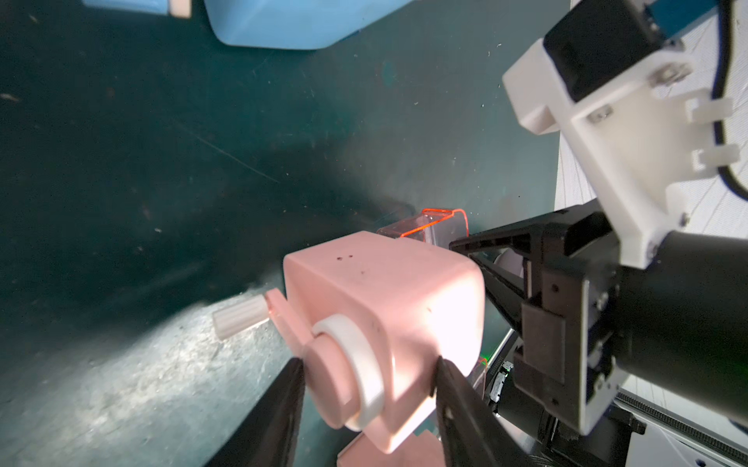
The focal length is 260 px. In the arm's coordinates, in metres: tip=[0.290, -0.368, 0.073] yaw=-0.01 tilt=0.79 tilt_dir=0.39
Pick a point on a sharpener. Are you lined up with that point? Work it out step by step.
Sharpener: pixel (385, 307)
Where the gripper would land if lowered vertically: (370, 376)
Gap right in the picture ≈ 0.000 m
Gap up in the picture ≈ 0.029 m
Picture right, in the arm's axes = (cos(yaw), sin(yaw)) = (cos(-0.01), sin(-0.01)) = (1.000, -0.010)
Picture up, in the arm's axes = (-sin(yaw), cos(yaw)) = (0.010, 1.000)
Move = gap right × picture right + gap up × picture up = 0.000 × (1.000, -0.010) + 0.029 × (0.010, 1.000) = (0.000, 0.029) m
New position = tip + move = (0.290, -0.368) + (0.000, 0.029) = (0.290, -0.339) m
Length of the move = √(0.000² + 0.029²) = 0.029 m
Lined up (within 0.02 m)? 0.029 ≥ 0.02, so no
